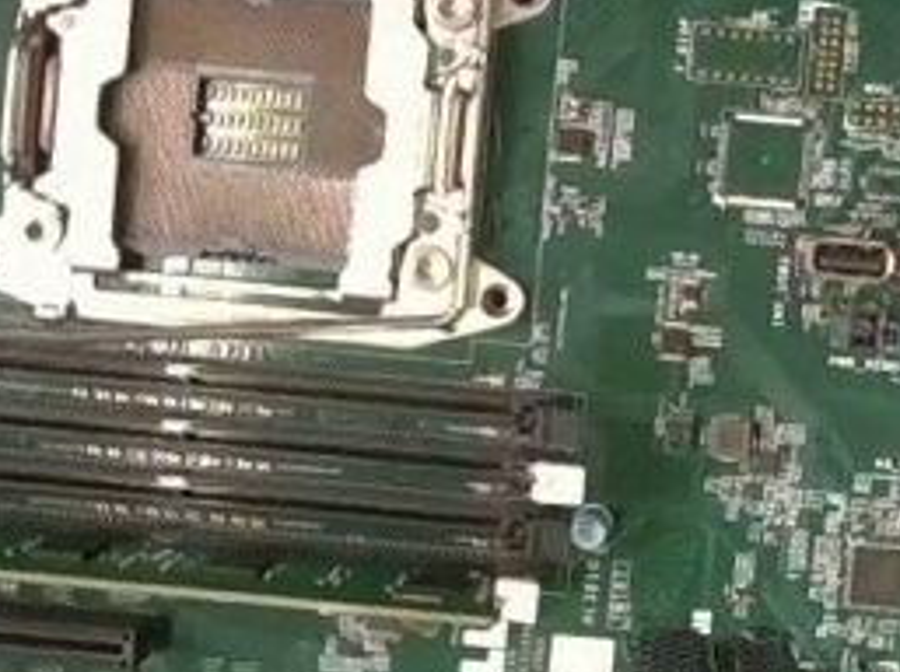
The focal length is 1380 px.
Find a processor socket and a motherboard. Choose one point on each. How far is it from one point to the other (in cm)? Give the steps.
Processor socket: at (246, 89), depth ≈ 24.9 cm
Motherboard: at (215, 281), depth ≈ 24.9 cm
Offset across the image ≈ 3.5 cm
Depth offset = 24.9 - 24.9 = 0.0 cm
Total distance = sqrt(offset across the image^2 + depth offset^2) = sqrt(3.5^2 + 0.0^2) = 3.5 cm
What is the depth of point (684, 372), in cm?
25.4
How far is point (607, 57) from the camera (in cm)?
25.2
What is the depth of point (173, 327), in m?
0.248
